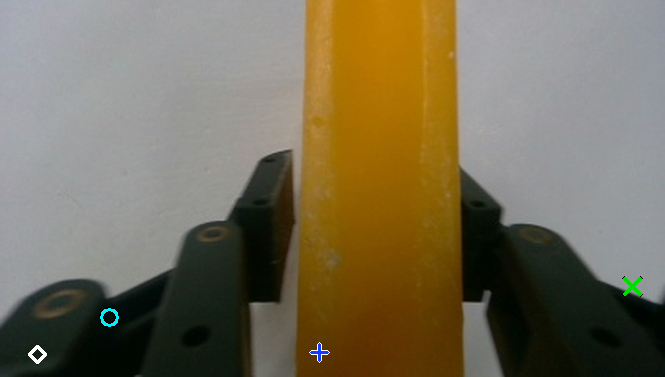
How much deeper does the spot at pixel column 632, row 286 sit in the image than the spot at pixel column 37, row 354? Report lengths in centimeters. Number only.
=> 8.5
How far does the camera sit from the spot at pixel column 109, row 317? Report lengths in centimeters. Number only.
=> 6.2
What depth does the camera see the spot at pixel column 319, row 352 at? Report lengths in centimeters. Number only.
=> 6.9
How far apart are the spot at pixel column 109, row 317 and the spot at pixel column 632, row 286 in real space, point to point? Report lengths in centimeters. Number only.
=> 17.6
